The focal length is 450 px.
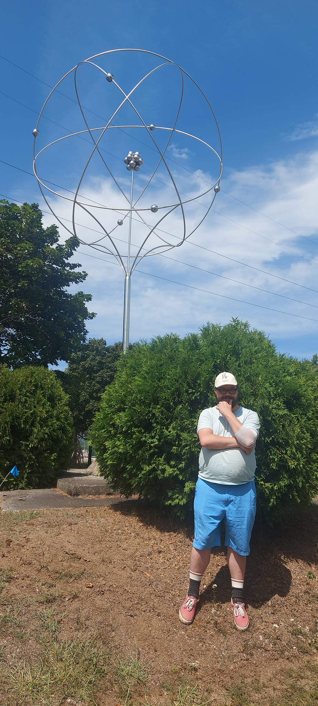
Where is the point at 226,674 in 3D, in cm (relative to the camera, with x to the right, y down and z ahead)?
(48, 229, 317)

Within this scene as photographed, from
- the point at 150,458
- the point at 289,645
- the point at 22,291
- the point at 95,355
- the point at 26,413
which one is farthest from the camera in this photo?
the point at 95,355

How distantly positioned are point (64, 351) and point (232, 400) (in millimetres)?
17533

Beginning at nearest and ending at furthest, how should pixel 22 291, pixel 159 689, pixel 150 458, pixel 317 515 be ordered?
1. pixel 159 689
2. pixel 150 458
3. pixel 317 515
4. pixel 22 291

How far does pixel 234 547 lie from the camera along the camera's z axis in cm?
373

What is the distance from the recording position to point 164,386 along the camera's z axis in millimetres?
5094

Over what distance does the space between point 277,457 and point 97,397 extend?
2717cm

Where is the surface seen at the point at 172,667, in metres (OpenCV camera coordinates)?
(0.10, 2.23, 3.16)

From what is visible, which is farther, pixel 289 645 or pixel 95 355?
pixel 95 355

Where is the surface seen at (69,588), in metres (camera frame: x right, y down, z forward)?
(-0.77, 2.01, 3.79)

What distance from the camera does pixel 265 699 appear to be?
2967 millimetres

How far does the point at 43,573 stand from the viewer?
3963 millimetres

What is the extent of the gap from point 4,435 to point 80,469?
5.73 metres

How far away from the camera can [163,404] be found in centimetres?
509

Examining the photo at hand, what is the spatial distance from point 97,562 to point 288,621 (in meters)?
1.80

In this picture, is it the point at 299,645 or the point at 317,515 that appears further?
the point at 317,515

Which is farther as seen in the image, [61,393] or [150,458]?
[61,393]

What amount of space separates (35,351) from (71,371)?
1017 cm

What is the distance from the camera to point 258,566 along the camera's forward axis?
470cm

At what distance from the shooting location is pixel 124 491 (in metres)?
6.11

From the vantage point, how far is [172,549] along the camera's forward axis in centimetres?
481

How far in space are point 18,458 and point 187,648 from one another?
575 cm

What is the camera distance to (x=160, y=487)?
210 inches
